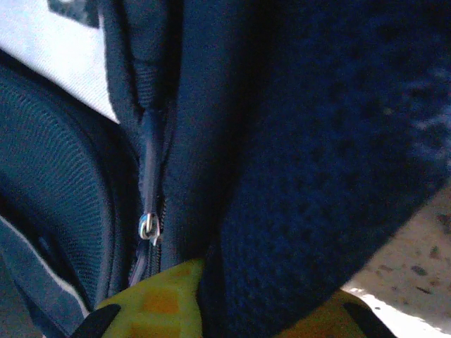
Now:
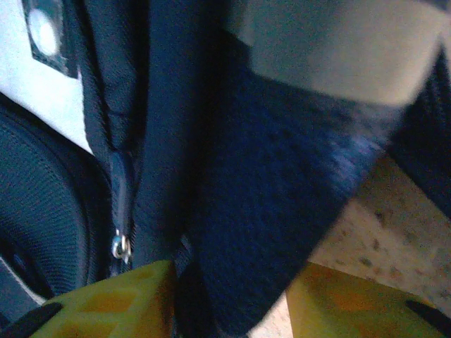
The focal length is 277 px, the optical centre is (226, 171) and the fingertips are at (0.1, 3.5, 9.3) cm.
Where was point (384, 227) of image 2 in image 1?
[447, 232]
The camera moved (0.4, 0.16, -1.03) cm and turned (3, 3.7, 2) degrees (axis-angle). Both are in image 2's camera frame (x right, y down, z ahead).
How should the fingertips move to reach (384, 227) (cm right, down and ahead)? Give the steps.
Match in image 1: (447, 232)
Lens distortion: small
Corrected for the turn = (447, 232) rotated by (-3, -3.7, -2) degrees = (424, 237)
Disparity in x = 424 - 384 = 40 px
Pixels from centre = 424 - 226 = 198 px
Depth = (focal length * move right - pixels from centre * move ahead) / disparity = (277 * 0.4 - 198 * (-1.03)) / 40 = (110.8 - (-203.94)) / 40 = 314.74 / 40 = 7.9 cm
Right of the camera = (x - centre x) * depth / focal length = (384 - 226) * 7.9 / 277 = 4.5 cm
Down from the camera = (y - centre y) * depth / focal length = (227 - 171) * 7.9 / 277 = 1.6 cm
From the fingertips = (right, down, depth) - fingertips = (4.5, 1.6, 7.9) - (0.1, 3.5, 9.3) = (4.4, -1.9, -1.4) cm
Is that point where the fingertips would close? no
